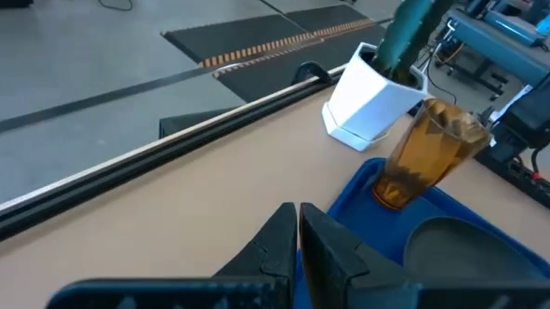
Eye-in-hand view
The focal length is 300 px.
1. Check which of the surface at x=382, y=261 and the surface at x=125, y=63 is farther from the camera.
The surface at x=125, y=63.
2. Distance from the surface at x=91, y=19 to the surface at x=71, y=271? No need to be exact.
Roughly 8 feet.
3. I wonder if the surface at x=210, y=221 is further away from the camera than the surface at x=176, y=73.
No.
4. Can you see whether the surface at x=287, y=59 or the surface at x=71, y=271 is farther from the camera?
The surface at x=287, y=59.
